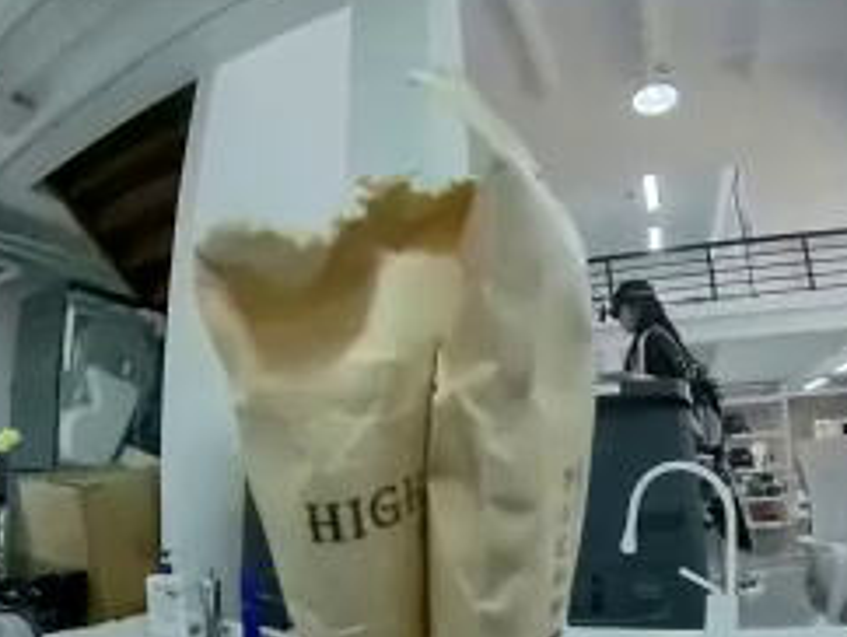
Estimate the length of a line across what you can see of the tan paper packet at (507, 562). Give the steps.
True size ≈ 1.9 cm
Edge pixels: (427, 563), (570, 562)
Size in the image = √((570 − 427)² + (563 − 562)²) = 143 px
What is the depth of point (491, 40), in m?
4.846
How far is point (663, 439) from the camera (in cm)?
115.8
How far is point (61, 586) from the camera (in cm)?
134.1
